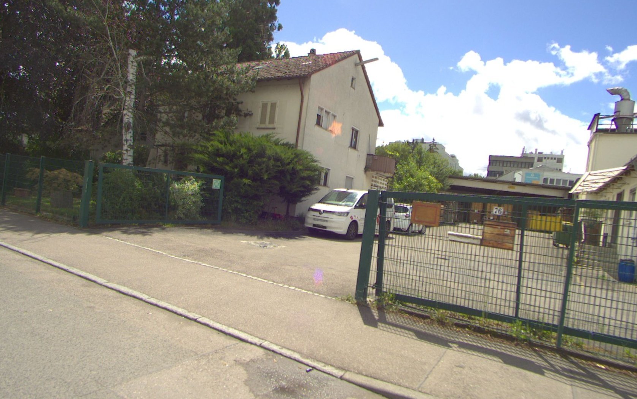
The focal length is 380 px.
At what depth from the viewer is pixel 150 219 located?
448 inches

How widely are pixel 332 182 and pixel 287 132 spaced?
150 inches

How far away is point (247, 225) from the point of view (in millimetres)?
14193

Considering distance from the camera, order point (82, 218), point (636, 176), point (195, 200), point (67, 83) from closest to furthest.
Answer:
1. point (82, 218)
2. point (195, 200)
3. point (636, 176)
4. point (67, 83)

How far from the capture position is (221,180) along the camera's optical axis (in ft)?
44.2

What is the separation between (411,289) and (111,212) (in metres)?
8.49

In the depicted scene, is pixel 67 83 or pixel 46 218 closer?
pixel 46 218

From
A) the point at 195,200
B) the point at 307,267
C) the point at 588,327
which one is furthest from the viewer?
the point at 195,200

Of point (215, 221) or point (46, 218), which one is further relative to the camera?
point (215, 221)

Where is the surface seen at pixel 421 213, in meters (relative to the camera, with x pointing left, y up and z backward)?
(-1.44, -0.18, -5.28)

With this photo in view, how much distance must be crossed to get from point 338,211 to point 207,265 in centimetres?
710

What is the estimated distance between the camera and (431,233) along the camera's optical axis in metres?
5.33

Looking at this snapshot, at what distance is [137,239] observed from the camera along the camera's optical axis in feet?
29.8

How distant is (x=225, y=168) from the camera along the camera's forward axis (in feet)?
43.6

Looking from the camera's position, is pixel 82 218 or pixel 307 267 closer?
pixel 307 267

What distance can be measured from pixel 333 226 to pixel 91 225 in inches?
299

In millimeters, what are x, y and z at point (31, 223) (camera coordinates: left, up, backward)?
(7715, -618, -9940)

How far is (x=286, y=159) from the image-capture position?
556 inches

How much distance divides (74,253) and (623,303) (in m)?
11.1

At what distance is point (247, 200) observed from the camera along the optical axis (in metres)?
14.0

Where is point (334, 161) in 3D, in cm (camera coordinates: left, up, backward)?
(-87, 195, -2035)

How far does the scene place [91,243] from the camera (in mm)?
8239

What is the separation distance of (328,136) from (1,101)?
1409cm
